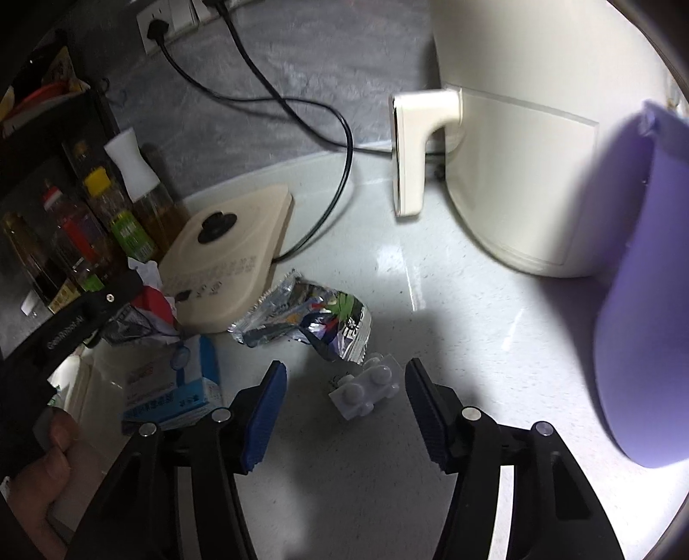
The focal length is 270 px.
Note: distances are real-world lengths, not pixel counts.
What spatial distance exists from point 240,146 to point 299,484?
385 millimetres

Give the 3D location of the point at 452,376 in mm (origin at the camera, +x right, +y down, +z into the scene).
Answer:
(68, 51, 152)

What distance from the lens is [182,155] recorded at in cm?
30.2

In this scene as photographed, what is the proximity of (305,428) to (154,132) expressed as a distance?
43.4cm

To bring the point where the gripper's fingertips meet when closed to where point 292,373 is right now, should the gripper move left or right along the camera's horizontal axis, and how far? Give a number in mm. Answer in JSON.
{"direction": "left", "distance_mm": 38}

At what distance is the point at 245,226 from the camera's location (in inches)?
10.90

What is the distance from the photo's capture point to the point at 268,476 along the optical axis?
132 millimetres

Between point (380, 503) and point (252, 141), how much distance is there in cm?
40.3

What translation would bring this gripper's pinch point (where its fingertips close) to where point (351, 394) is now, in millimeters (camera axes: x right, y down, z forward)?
(2, 17, 7)

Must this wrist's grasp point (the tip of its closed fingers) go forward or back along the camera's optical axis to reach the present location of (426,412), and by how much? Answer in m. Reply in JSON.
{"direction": "back", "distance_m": 0.046}

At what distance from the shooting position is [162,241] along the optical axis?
1.059ft

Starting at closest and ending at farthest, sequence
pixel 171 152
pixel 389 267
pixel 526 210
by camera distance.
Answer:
pixel 526 210
pixel 389 267
pixel 171 152

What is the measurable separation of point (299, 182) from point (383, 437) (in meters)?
0.324

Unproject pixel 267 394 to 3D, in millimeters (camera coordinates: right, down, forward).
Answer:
(-28, 36, 88)

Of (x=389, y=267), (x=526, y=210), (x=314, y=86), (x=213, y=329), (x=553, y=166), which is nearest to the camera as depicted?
(x=553, y=166)

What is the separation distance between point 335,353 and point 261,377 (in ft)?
0.230

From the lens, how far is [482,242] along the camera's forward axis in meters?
0.208

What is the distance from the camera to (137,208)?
0.279 metres

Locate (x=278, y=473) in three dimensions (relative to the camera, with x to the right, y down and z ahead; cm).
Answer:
(-4.1, 10.9, 13.3)

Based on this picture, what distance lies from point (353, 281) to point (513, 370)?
14.5cm

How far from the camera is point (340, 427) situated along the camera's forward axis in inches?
5.79

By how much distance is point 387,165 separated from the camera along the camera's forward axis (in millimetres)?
319

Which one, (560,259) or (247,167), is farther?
(247,167)

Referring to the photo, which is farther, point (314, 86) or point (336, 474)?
point (314, 86)

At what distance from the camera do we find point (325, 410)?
0.512 ft

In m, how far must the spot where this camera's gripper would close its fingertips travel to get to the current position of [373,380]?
0.021
